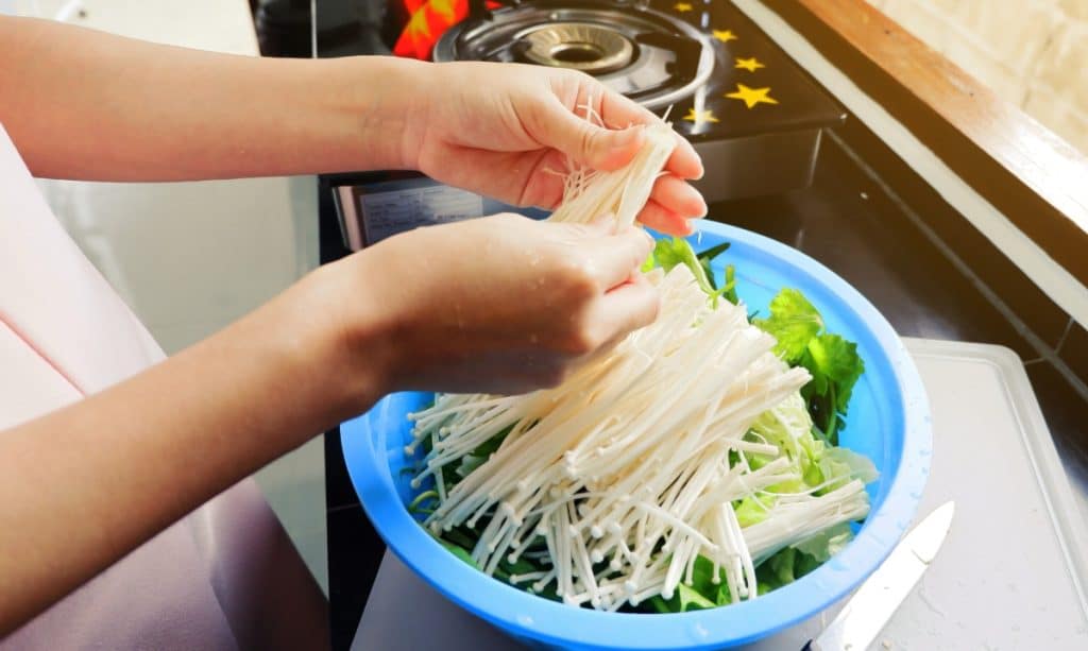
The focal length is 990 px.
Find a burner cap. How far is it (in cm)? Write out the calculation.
Pixel: (579, 47)
Edges: (522, 37), (633, 52)
Apparent size = sqrt((633 - 522)^2 + (52 - 37)^2) = 112 px
True size ≈ 8.5 cm
Distance = focal length * true size / apparent size = 990 * 8.5 / 112 = 75.1 cm
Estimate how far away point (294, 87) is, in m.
0.491
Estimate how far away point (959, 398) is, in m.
0.587
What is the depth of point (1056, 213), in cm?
57.5
